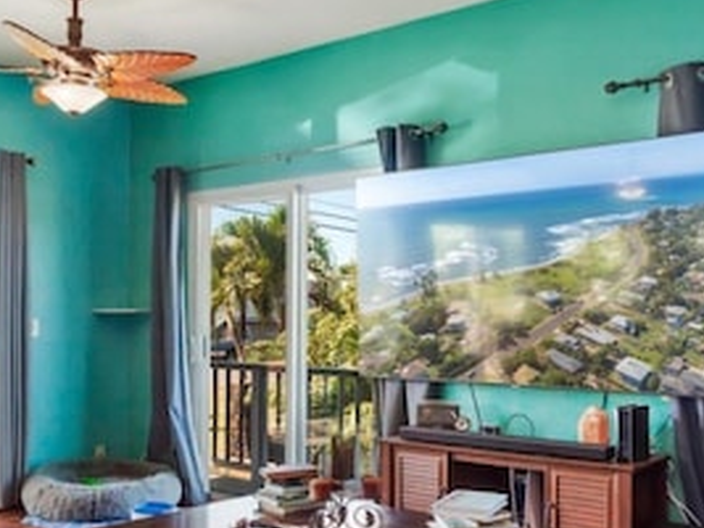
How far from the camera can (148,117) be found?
20.2 ft

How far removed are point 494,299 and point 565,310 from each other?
348 mm

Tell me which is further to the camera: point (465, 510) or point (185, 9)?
point (185, 9)

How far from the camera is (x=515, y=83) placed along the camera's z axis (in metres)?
4.42

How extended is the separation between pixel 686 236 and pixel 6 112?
397 cm

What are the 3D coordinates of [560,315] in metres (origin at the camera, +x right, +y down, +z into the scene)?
(0.91, 0.24, 4.02)

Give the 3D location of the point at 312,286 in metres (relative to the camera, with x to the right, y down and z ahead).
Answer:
(-0.24, 0.14, 5.40)

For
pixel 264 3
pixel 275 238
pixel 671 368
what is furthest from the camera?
pixel 275 238

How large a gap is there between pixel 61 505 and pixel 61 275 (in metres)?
1.64

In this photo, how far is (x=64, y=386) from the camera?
19.0 feet

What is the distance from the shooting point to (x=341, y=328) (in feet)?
17.2

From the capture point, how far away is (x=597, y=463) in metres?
3.50

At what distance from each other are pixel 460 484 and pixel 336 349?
59.0 inches

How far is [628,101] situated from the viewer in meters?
4.06

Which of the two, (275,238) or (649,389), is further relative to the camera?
(275,238)

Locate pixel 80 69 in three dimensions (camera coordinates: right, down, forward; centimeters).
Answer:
(-113, -79, 381)

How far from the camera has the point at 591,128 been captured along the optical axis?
4156mm

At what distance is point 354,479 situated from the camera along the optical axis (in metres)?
4.72

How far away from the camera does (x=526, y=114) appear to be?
14.3ft

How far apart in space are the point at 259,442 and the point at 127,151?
2184 mm

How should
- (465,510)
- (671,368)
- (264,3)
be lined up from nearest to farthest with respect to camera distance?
(465,510) < (671,368) < (264,3)

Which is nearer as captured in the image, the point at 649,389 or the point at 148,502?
the point at 649,389

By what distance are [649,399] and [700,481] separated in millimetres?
423
